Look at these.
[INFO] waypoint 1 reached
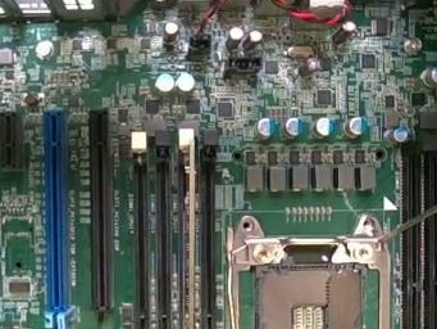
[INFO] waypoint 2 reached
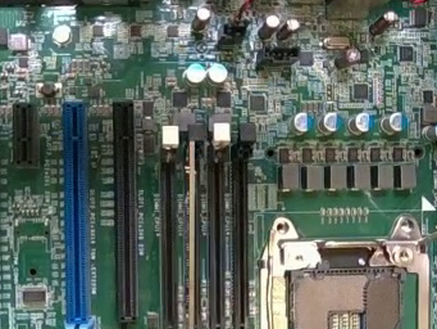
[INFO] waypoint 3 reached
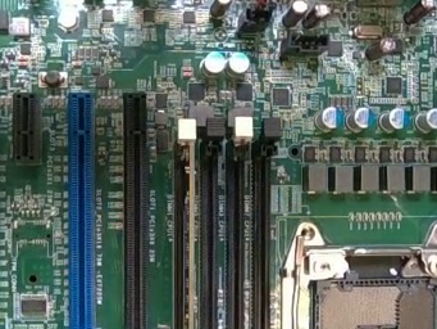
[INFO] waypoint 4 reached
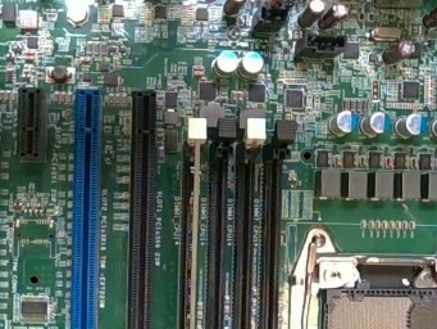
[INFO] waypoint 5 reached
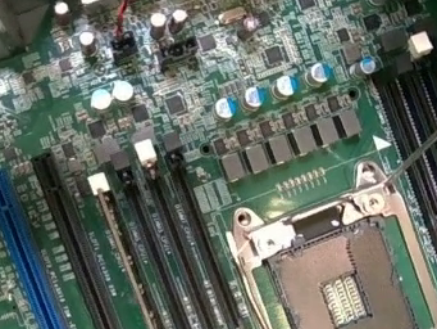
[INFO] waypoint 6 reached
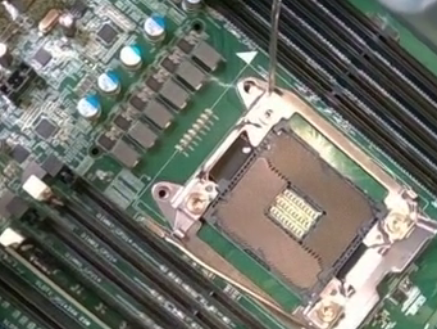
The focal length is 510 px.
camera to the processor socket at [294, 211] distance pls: 9 inches
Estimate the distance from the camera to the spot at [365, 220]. 9 inches
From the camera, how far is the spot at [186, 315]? 8 inches
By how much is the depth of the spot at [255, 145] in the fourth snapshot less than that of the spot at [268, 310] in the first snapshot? 2 inches
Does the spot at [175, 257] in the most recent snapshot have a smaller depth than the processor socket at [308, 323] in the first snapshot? yes
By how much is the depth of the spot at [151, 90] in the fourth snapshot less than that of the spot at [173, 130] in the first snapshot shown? 2 inches
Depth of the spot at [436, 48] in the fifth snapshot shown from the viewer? 8 inches
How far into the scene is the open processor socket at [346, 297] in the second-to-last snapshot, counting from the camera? 9 inches
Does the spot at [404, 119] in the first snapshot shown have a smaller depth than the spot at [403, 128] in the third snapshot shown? no
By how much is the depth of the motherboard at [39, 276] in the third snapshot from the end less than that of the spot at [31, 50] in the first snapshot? 2 inches
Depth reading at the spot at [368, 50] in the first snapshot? 10 inches
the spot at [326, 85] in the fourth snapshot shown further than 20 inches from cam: no
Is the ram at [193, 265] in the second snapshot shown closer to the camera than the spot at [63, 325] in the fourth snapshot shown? no
